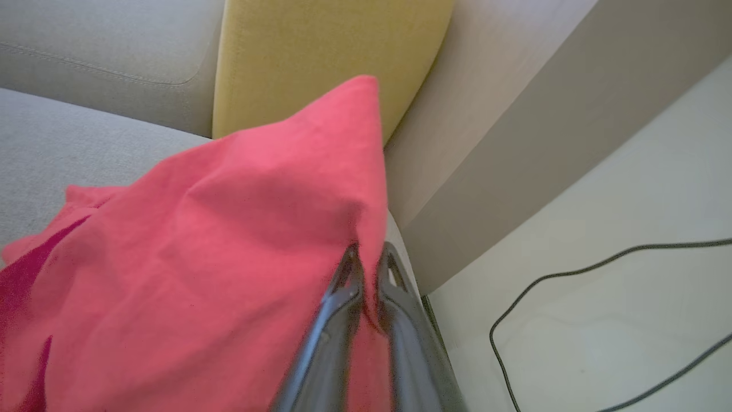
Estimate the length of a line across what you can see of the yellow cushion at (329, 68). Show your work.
Real size ≈ 32.3 cm
Opposite edges: (217, 64), (429, 73)
Size in the image = √((429 - 217)² + (73 - 64)²) = 212 px
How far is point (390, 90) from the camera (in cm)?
44.8
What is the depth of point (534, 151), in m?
0.367
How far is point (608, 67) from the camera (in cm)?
28.7
